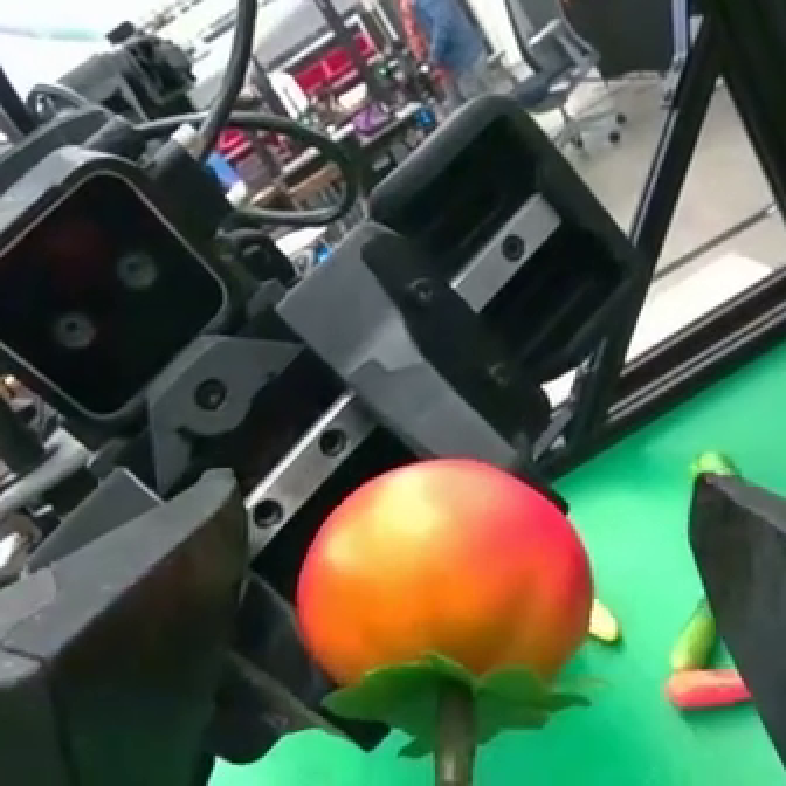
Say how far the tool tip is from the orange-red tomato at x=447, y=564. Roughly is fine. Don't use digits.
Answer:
One inch
